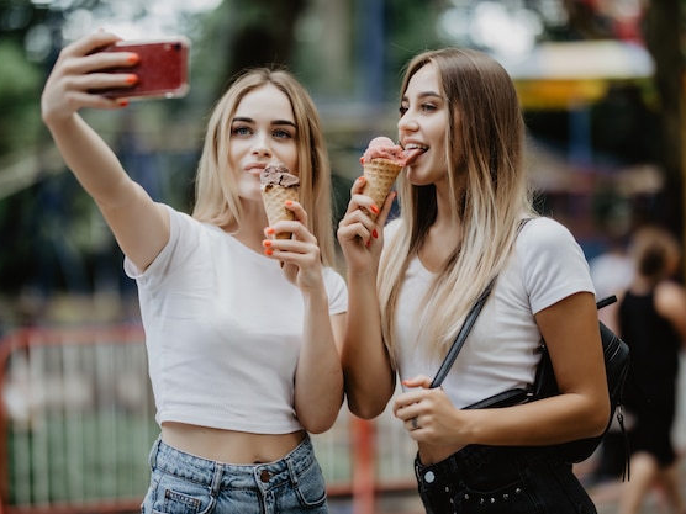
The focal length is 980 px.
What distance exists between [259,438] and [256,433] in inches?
1.0

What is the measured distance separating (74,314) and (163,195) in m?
3.70

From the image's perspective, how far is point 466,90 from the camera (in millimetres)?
2674

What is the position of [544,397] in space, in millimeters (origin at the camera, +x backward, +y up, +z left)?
(-2618, -373, -535)

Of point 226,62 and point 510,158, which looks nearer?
point 510,158

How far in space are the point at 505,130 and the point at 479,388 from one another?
713mm

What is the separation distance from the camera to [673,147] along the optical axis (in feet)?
29.9

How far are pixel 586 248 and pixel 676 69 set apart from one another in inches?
191

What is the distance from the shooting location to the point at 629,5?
16.9 m

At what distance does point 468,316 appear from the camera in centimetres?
258

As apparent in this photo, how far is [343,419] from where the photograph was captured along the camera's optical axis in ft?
25.4

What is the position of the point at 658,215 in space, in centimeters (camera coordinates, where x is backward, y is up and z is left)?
(-1050, 45, -335)

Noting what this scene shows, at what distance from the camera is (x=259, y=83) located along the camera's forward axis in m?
3.00

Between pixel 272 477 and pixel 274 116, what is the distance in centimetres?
105

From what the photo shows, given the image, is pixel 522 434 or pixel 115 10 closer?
pixel 522 434

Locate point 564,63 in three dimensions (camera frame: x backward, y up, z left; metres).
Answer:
(-15.51, 3.04, -3.48)

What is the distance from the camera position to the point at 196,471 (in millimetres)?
2657

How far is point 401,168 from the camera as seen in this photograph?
2.75m

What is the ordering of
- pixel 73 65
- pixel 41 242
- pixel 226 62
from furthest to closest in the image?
pixel 41 242, pixel 226 62, pixel 73 65

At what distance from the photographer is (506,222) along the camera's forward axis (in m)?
2.66

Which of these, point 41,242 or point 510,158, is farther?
point 41,242

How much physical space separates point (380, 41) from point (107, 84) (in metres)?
9.27

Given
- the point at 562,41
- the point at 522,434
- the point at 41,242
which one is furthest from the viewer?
the point at 562,41
